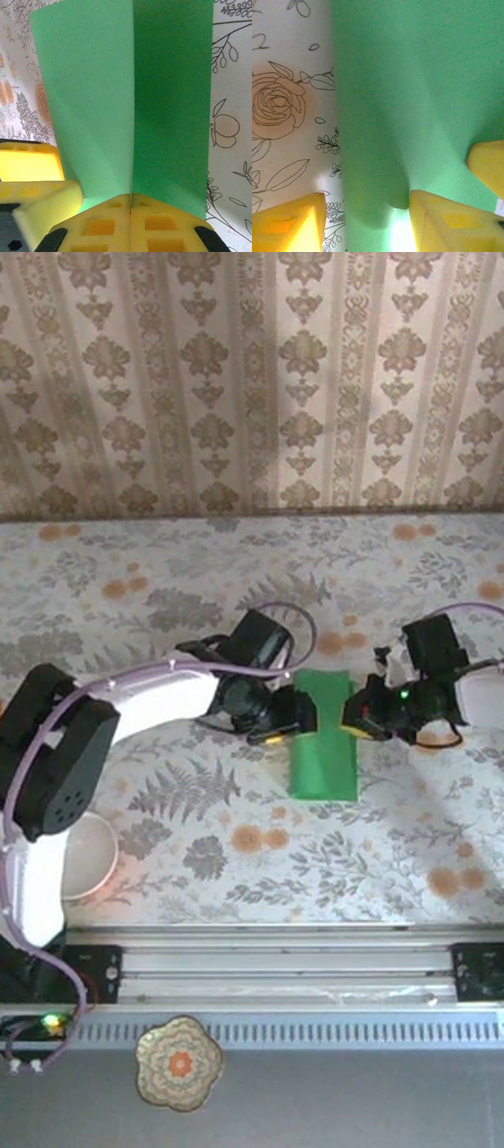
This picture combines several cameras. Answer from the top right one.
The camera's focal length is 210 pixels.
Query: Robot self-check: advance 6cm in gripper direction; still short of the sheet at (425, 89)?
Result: no
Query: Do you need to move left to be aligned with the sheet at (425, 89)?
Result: no
